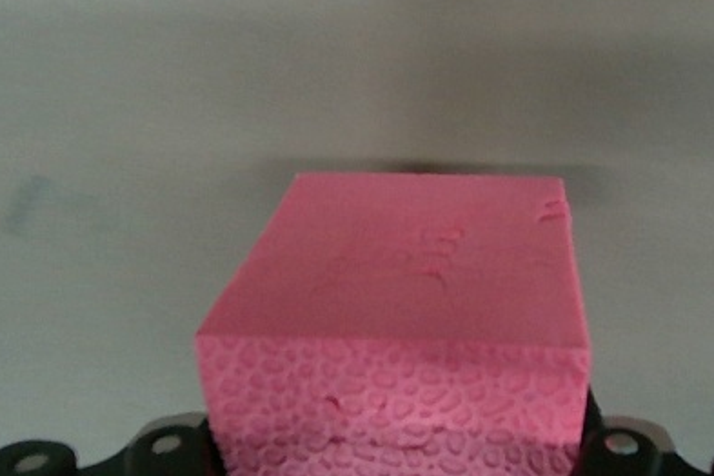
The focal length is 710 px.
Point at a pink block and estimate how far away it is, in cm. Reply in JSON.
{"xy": [393, 347], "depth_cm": 10.6}
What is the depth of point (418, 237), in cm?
13.4
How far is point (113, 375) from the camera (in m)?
0.21
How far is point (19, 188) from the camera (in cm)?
18.7
